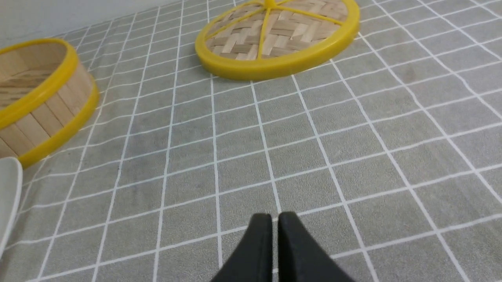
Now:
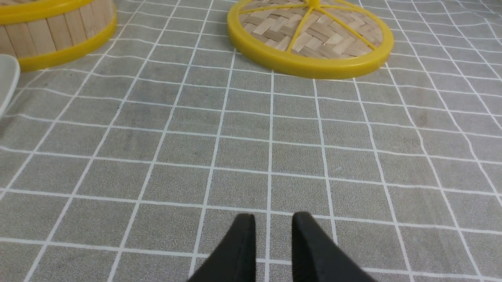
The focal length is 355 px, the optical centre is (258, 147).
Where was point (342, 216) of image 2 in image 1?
[354, 198]
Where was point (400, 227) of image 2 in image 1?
[414, 189]
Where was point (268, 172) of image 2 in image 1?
[271, 180]
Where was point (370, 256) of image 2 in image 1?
[392, 228]
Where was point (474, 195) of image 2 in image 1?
[483, 131]
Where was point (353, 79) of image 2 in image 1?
[331, 60]
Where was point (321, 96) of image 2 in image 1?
[303, 89]
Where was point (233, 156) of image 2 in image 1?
[234, 177]
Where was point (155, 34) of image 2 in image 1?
[135, 88]
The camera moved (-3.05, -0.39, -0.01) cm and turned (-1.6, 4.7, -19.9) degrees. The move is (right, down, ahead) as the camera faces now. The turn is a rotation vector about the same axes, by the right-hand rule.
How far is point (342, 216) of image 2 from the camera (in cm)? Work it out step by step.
In image 1: (354, 198)
Lens distortion: small
Corrected for the turn = (354, 198) rotated by (1.6, -4.7, 19.9) degrees = (303, 211)
Parallax in x = 303 − 342 = -39 px
Pixels from centre = 303 − 258 = 45 px
Depth = (focal length × move right − pixels from centre × move ahead) ÷ parallax = (355 × (-3.05) − 45 × (-0.01)) ÷ (-39) = (-1082.75 − (-0.45)) ÷ (-39) = -1082.3 ÷ (-39) = 27.8 cm
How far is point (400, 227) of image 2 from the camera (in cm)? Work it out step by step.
In image 1: (414, 189)
Lens distortion: small
Corrected for the turn = (414, 189) rotated by (1.6, -4.7, 19.9) degrees = (359, 222)
Parallax in x = 359 − 400 = -41 px
Pixels from centre = 359 − 258 = 101 px
Depth = (focal length × move right − pixels from centre × move ahead) ÷ parallax = (355 × (-3.05) − 101 × (-0.01)) ÷ (-41) = (-1082.75 − (-1.01)) ÷ (-41) = -1081.74 ÷ (-41) = 26.4 cm
